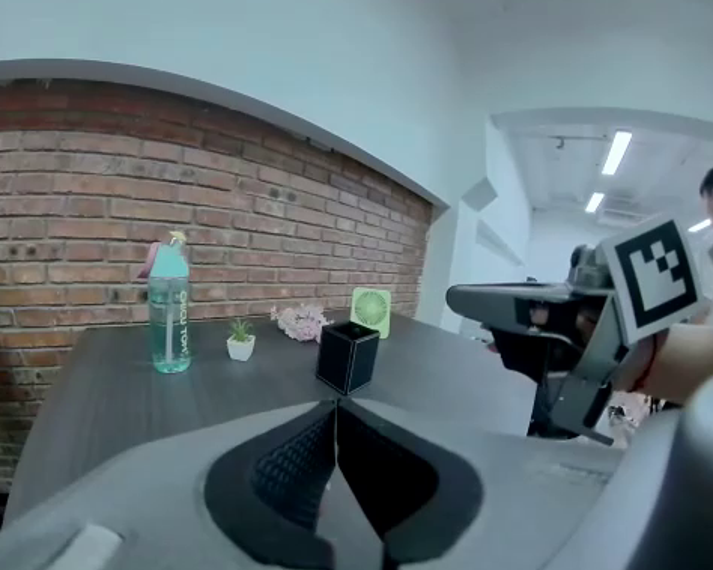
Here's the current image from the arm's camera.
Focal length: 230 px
* **distance from camera to point (519, 399):** 0.45 metres
* **point (427, 146) camera range:** 1.12 metres
* **further back: point (373, 266) or point (276, 286):** Point (373, 266)
* **depth at point (206, 254):** 0.61 metres
* **distance camera to point (372, 307):** 0.76 metres
* **point (379, 281) distance from lens:** 1.25 metres
